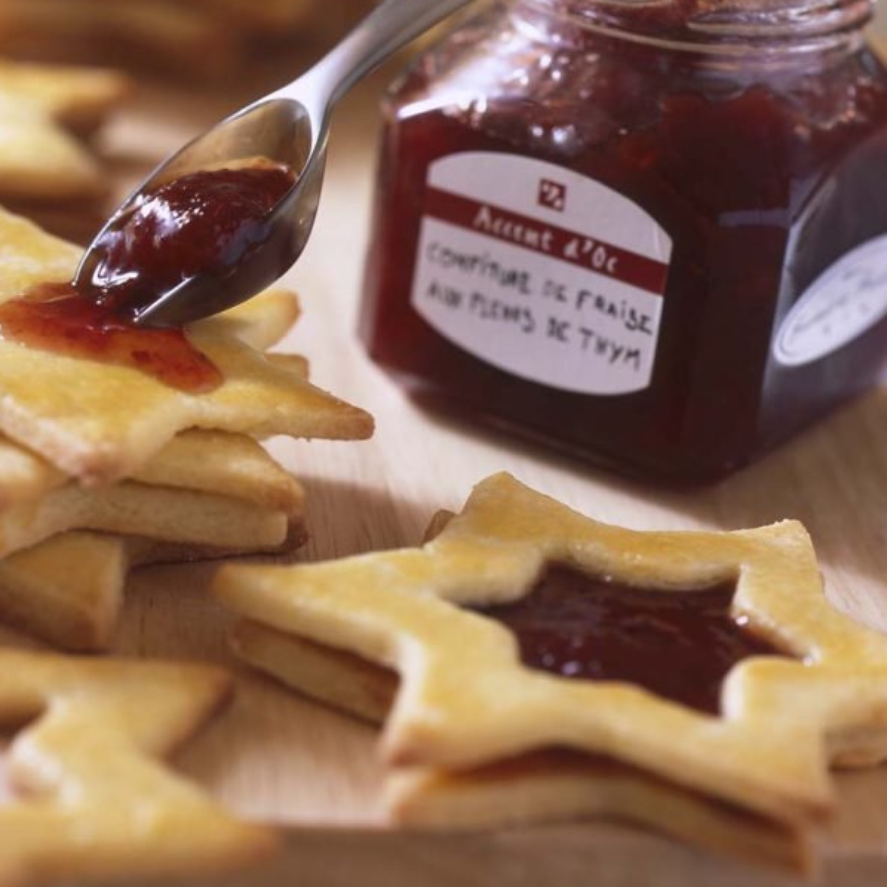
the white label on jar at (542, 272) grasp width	1.6 inches
